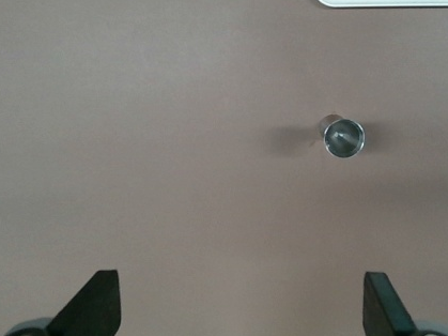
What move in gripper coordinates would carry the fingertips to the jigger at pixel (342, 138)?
Right 100 millimetres; up 35 millimetres; forward 341 millimetres
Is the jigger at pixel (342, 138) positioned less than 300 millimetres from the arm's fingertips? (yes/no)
No
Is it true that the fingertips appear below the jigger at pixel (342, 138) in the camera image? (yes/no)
Yes
